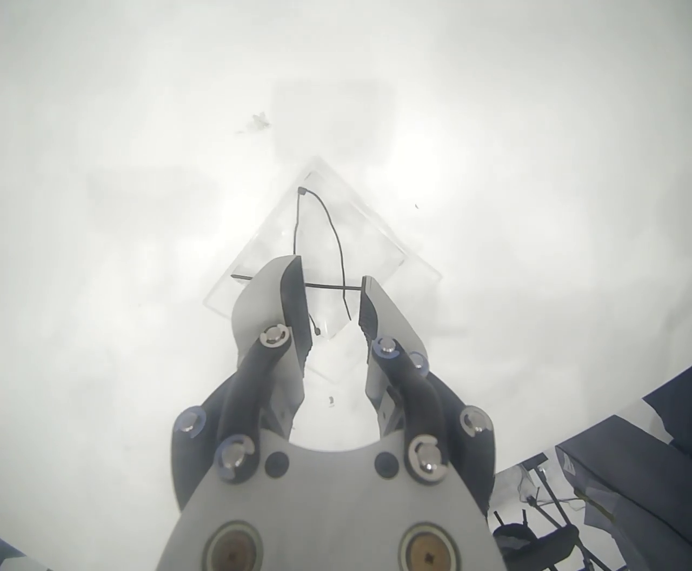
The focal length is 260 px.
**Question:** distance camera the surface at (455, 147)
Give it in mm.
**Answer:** 165 millimeters

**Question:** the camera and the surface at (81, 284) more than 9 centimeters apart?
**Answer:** Yes

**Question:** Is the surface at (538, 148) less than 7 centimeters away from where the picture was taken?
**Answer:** No

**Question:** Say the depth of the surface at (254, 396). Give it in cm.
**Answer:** 7.2 centimeters

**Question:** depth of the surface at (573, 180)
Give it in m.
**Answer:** 0.182 meters

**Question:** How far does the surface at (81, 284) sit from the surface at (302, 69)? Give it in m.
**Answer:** 0.196 meters

